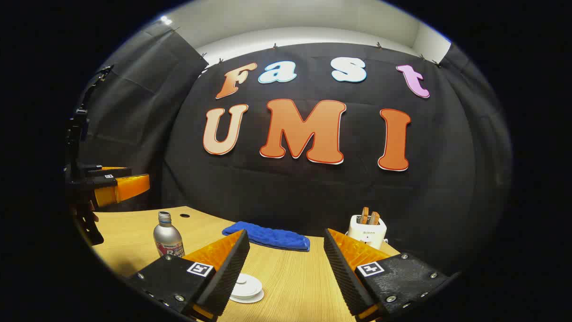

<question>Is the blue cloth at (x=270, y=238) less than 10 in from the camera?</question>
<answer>No.</answer>
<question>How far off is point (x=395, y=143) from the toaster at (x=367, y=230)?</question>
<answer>16.2 in.</answer>
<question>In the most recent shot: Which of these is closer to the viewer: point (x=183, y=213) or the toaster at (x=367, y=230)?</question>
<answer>The toaster at (x=367, y=230).</answer>
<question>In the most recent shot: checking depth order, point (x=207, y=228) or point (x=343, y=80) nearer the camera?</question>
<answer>Point (x=207, y=228).</answer>
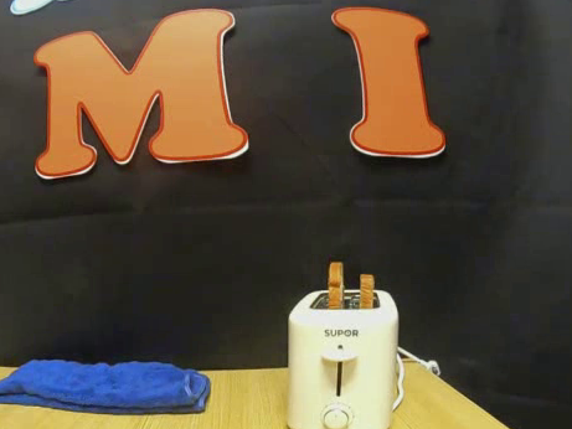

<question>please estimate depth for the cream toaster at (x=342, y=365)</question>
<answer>14.6 in.</answer>
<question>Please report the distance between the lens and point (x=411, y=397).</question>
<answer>18.7 in.</answer>
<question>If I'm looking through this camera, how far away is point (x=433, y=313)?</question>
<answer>23.3 in.</answer>
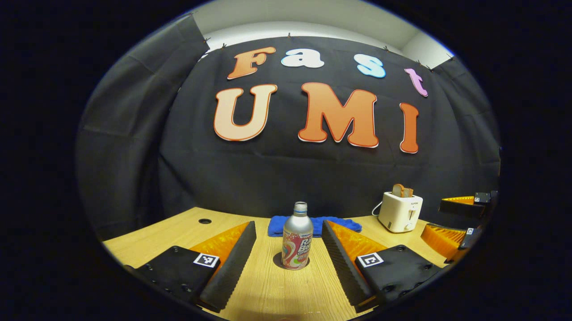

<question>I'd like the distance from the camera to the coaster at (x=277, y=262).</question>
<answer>12.1 in.</answer>
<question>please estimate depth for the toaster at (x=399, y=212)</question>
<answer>16.2 in.</answer>
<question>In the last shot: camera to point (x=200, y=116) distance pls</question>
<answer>26.6 in.</answer>
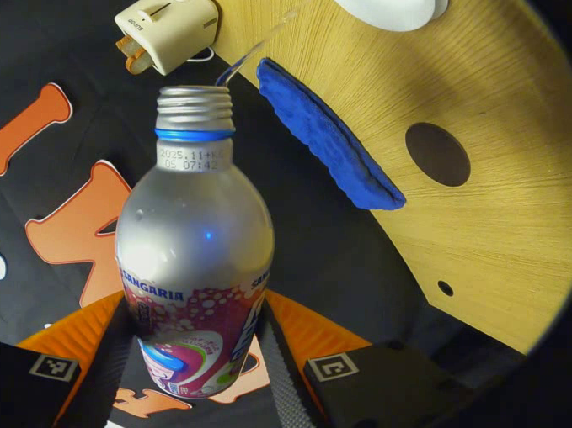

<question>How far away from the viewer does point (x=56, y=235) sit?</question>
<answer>19.5 in.</answer>
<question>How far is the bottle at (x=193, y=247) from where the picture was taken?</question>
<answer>3.2 in.</answer>
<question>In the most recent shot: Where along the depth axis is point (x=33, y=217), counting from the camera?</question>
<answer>18.8 in.</answer>
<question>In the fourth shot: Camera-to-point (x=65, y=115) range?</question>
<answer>16.2 in.</answer>
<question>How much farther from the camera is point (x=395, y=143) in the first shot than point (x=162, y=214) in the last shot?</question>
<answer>16.4 in.</answer>
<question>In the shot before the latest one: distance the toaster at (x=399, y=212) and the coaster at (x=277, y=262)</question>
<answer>20.0 in.</answer>
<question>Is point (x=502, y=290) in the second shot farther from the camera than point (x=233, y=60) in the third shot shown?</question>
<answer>No.</answer>
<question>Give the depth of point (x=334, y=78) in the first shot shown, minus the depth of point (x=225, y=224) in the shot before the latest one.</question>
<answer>5.2 in.</answer>
